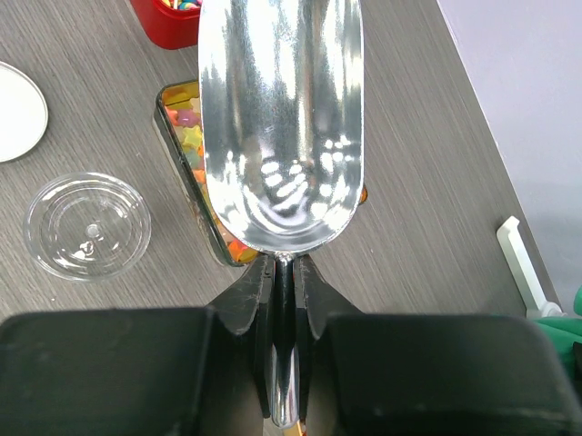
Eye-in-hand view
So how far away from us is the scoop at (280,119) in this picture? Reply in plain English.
The distance between the lens and the scoop at (280,119) is 0.125 metres.
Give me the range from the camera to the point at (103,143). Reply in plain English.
The z-distance from the camera to the point at (103,143) is 0.320 metres.
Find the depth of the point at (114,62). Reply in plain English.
In camera coordinates, the point at (114,62) has a depth of 0.332 metres.
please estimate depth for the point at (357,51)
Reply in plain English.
From the lens, the point at (357,51) is about 0.115 metres away.
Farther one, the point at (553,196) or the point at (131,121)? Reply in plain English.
Between the point at (553,196) and the point at (131,121), the more distant from the lens is the point at (553,196).
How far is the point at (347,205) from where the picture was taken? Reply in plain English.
By my estimate, the point at (347,205) is 0.128 metres from the camera.
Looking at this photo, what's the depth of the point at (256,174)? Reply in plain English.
Looking through the camera, the point at (256,174) is about 0.129 metres away.
